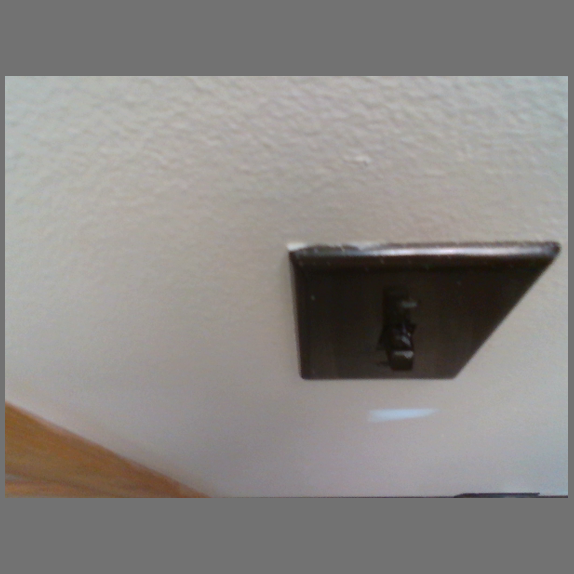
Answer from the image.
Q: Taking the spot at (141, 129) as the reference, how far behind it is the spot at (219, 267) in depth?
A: About 4.3 cm.
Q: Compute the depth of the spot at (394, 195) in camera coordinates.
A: About 14.4 cm.
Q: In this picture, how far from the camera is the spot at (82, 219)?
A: About 15.5 cm.
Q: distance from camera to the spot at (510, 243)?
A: About 15.9 cm.
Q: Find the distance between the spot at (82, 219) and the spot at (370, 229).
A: About 7.9 cm.
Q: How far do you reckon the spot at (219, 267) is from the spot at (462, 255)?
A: About 7.1 cm.
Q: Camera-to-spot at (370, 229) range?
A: About 15.5 cm.
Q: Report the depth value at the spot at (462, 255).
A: About 15.9 cm.
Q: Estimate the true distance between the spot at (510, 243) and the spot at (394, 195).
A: About 4.0 cm.
